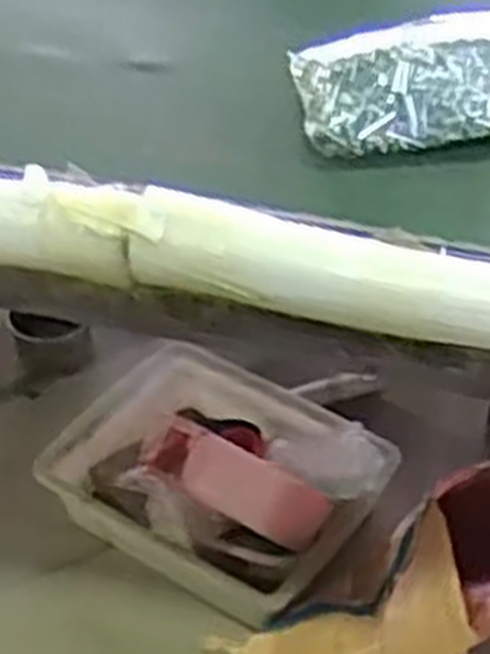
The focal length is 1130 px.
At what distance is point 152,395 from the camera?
2021 millimetres

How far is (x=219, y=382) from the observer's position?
2.006 meters

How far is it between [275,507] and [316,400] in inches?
11.95

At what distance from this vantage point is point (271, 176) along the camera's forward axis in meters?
1.067

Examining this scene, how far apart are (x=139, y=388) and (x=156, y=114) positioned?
0.979m

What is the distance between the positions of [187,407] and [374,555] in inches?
18.77

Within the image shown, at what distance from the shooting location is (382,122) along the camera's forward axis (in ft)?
3.478

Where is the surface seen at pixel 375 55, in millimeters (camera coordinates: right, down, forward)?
(127, -262, 1100)

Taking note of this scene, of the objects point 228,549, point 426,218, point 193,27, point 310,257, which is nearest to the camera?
point 310,257

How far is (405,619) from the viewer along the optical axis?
1.375 meters

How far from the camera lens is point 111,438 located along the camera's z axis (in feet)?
6.175

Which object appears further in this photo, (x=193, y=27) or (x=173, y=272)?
(x=193, y=27)

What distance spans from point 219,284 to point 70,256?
5.05 inches

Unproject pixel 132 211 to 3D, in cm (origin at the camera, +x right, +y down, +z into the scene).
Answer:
(-9.2, -9.6, 96.1)

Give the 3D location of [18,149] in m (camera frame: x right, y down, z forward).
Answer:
(-0.212, -0.167, 1.109)

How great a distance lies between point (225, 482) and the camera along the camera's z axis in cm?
174.4

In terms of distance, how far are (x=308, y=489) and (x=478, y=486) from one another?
300mm

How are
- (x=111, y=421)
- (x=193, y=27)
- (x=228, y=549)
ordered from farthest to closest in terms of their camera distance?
(x=111, y=421)
(x=228, y=549)
(x=193, y=27)

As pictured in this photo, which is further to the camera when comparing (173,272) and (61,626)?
(61,626)

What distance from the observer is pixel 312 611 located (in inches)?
65.88

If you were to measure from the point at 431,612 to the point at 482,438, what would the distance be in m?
0.841

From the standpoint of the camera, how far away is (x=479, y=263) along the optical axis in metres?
0.894
